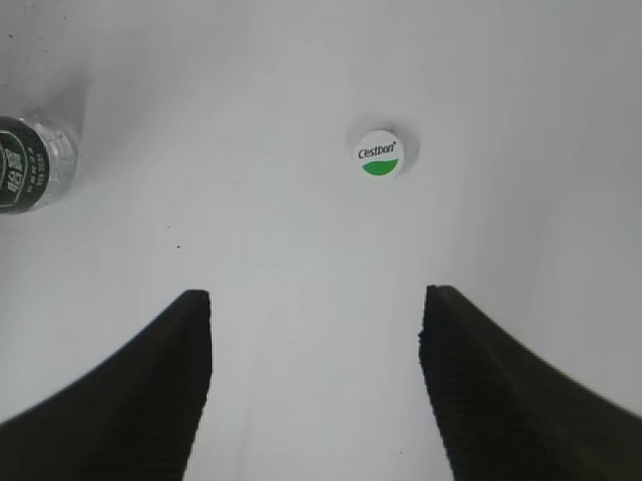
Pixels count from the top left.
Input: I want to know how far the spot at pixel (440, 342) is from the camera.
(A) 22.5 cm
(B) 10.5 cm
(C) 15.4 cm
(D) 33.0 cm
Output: (B) 10.5 cm
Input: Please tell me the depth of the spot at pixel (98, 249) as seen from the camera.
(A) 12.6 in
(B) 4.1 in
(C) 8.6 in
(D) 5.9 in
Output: (A) 12.6 in
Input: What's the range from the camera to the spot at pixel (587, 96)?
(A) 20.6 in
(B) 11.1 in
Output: (B) 11.1 in
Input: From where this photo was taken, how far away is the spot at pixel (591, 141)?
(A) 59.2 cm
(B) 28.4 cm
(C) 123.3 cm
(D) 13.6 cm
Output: (B) 28.4 cm
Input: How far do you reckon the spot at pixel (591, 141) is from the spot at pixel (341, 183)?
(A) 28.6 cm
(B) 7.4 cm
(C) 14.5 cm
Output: (C) 14.5 cm
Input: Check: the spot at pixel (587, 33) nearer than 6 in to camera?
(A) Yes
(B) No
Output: (B) No
